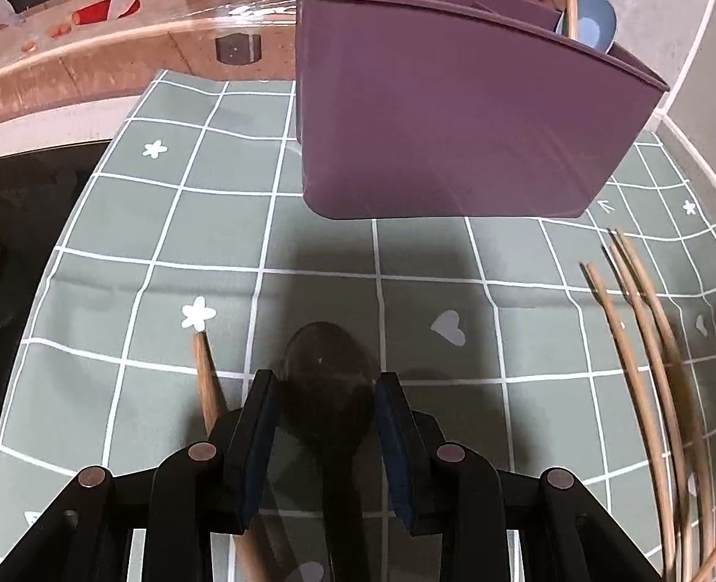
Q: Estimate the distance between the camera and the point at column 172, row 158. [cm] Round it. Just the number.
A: 18
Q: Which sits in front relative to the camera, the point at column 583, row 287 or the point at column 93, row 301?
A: point at column 93, row 301
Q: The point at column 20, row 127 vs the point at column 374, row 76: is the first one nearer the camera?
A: No.
